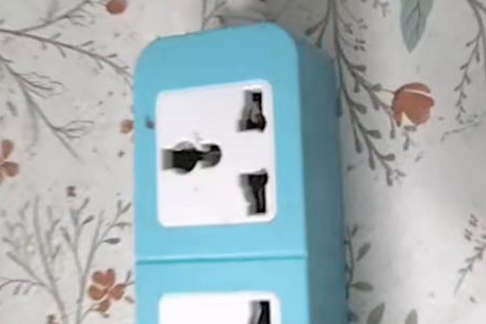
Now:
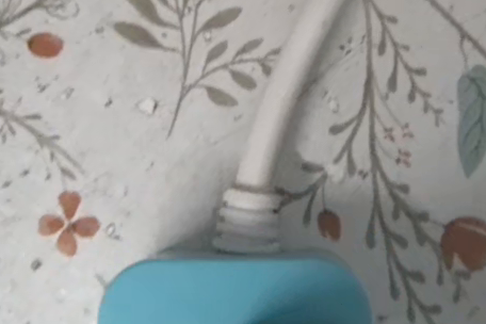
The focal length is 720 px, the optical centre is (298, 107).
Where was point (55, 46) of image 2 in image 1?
[122, 5]
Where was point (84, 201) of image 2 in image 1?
hidden
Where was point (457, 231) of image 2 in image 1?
[404, 95]
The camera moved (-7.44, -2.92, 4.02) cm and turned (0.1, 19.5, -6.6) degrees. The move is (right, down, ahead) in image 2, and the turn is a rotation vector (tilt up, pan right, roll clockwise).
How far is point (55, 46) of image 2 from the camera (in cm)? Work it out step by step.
Same point in image 1: (122, 5)
Lens distortion: small, but non-square pixels can throw off triangulation
Depth ~ 16.5 cm
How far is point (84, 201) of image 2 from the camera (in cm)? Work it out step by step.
Same point in image 1: hidden, so can't triangulate
Depth ~ 16.0 cm
